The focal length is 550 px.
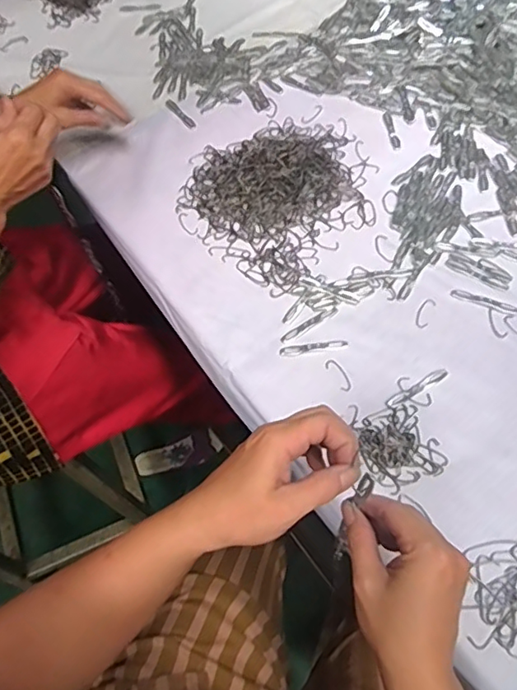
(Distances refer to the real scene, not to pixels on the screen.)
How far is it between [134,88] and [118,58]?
83 millimetres

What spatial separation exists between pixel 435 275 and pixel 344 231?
0.117 meters

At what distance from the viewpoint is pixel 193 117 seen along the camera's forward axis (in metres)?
0.757

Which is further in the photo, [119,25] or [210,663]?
[119,25]

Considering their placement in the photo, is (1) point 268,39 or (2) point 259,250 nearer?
(2) point 259,250

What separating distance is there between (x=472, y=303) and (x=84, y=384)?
0.475 m

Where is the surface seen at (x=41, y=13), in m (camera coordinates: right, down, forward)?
(-0.360, -0.550, 0.909)

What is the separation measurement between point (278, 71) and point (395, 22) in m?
0.184

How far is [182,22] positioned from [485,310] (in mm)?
656

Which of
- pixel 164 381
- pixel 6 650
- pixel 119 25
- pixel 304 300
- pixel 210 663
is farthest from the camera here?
pixel 119 25

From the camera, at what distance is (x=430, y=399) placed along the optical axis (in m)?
0.533

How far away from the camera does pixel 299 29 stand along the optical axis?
0.832 meters

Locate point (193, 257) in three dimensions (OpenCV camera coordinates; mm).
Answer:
(-76, -102, 639)

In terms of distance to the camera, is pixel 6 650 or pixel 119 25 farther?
pixel 119 25

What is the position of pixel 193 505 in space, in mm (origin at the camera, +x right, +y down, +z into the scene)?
(-43, 104, 356)

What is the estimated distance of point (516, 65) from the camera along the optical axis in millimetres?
724

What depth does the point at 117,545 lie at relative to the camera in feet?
1.195

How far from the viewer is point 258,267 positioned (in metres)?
0.627

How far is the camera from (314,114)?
734 mm

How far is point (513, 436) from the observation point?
512 millimetres

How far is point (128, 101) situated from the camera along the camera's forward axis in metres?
0.779

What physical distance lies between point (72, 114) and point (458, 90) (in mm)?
498

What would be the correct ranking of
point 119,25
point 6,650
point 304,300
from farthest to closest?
point 119,25 > point 304,300 > point 6,650
